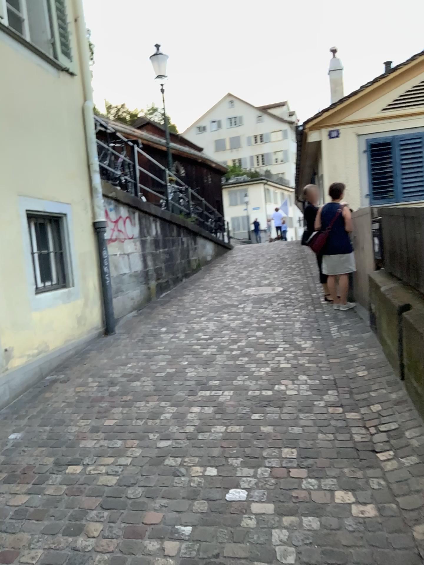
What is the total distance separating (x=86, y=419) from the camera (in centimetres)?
338

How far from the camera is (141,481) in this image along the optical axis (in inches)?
99.5

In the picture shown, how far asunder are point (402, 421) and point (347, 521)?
3.20ft

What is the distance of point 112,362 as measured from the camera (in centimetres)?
473

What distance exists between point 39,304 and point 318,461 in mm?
3008

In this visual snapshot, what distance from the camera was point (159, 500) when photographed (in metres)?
2.34

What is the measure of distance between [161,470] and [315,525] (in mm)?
924

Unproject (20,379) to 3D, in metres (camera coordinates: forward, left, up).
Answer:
(4.09, 1.67, -0.90)

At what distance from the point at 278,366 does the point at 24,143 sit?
10.4 ft

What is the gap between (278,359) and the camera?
173 inches

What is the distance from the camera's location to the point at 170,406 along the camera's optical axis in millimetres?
3508

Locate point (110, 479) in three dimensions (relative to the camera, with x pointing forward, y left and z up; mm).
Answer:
(2570, 552, -1112)

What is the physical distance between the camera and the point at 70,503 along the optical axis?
2367 mm

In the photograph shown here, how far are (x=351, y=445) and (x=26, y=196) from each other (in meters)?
3.53

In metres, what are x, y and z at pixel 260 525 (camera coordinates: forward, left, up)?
(2.10, -0.22, -1.12)

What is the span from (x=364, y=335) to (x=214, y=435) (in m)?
2.39

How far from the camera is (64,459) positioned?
2.83 m

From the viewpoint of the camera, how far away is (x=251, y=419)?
3.19m
